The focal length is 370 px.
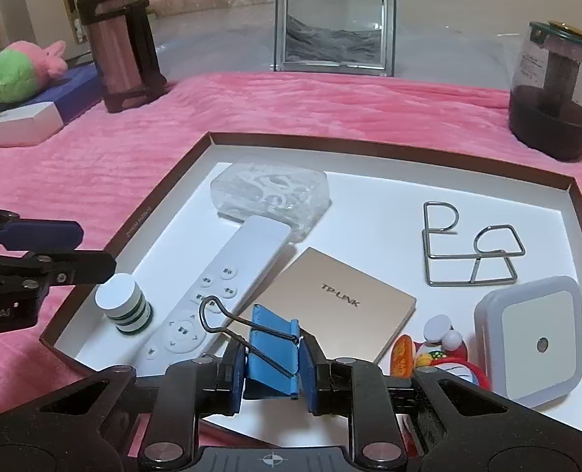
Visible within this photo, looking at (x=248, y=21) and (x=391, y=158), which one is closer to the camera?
(x=391, y=158)

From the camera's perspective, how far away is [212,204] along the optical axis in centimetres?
32.2

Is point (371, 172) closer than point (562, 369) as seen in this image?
No

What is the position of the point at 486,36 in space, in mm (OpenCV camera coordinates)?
(587, -601, 880)

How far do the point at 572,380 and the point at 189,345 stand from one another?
22.2 cm

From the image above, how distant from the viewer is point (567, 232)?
243mm

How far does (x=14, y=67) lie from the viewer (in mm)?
522

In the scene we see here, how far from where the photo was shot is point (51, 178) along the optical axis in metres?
0.419

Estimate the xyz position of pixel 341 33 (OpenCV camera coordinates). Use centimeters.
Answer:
(9.0, -35.1, 57.2)

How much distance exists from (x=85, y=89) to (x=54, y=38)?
132.4 centimetres

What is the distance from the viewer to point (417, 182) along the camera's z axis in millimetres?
305

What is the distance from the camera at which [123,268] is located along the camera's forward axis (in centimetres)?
26.5

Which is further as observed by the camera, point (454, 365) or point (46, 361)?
point (46, 361)

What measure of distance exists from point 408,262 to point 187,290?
0.515ft

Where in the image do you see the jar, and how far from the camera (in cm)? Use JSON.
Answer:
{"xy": [126, 305], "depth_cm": 21.8}

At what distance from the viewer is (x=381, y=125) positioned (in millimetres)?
407

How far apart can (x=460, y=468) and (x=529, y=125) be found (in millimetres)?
449

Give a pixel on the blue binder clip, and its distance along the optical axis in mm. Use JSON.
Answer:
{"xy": [273, 352], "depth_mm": 121}

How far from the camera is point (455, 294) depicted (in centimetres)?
22.4
